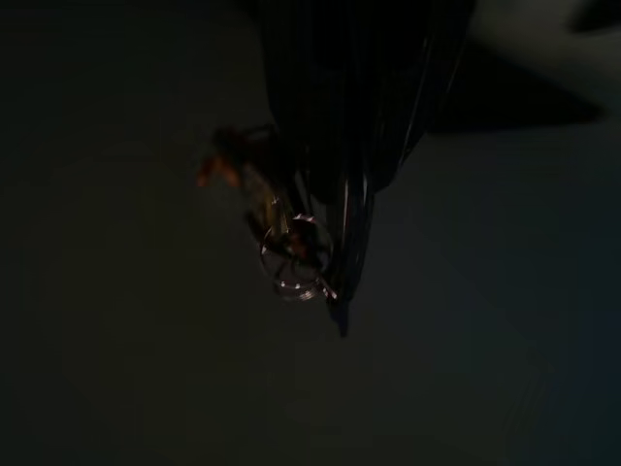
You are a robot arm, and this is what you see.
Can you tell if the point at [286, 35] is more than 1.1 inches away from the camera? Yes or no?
Yes.

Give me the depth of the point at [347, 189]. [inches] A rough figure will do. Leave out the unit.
3

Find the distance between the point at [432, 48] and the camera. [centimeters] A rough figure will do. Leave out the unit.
6

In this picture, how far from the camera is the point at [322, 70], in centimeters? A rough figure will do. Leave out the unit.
6

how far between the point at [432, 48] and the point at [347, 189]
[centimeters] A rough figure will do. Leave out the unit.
3

